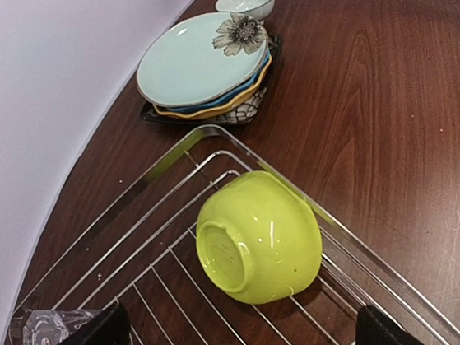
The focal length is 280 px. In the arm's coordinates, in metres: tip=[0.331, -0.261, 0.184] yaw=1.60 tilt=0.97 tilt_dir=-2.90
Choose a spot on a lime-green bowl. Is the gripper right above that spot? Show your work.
Lime-green bowl: at (261, 237)
Where the gripper would land: (295, 322)
Gap right in the picture ~ -0.008 m
Gap up in the picture ~ 0.057 m
Picture right, in the arm's axes = (cos(yaw), sin(yaw)) = (cos(1.60), sin(1.60)) = (-0.029, 1.000)
Picture up, in the arm's axes = (-sin(yaw), cos(yaw)) = (-1.000, -0.029)
Move = gap right * picture right + gap up * picture up = -0.008 * (-0.029, 1.000) + 0.057 * (-1.000, -0.029) = (-0.057, -0.010) m
Target = tip + move = (0.331, -0.261) + (-0.057, -0.010) = (0.274, -0.271) m
Distance to move = sqrt((-0.057)**2 + (-0.010)**2) = 0.058 m
Lined up (within 0.02 m)? 0.058 >= 0.02, so no
